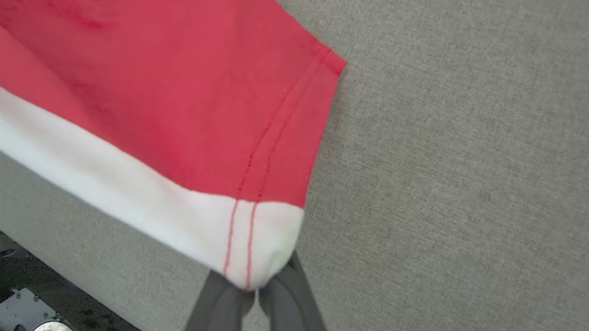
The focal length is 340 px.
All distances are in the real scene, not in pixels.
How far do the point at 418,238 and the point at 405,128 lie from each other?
5.6 centimetres

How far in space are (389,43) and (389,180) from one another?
74mm

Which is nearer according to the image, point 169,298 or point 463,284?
point 463,284

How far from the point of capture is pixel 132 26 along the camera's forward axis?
18.2 cm

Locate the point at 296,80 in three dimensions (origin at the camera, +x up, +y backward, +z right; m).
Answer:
(0.043, -0.171, 0.001)

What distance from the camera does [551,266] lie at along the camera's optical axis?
0.161m

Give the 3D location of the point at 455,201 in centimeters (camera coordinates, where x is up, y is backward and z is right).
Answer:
(-1.8, -17.0, 7.8)

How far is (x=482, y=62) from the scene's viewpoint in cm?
18.0

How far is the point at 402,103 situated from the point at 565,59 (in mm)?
82

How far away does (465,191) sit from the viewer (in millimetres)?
171

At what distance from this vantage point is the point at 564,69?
17.5 cm

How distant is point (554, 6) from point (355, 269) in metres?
0.170

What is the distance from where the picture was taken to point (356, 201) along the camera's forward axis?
0.176m

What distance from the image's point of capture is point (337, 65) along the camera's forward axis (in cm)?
18.6

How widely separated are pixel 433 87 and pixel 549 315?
0.118 meters

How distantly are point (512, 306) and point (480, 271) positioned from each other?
0.79 inches

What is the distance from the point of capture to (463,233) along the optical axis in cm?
16.8

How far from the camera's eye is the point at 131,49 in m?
0.178

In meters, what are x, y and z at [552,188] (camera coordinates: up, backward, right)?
(-0.011, -0.166, 0.120)
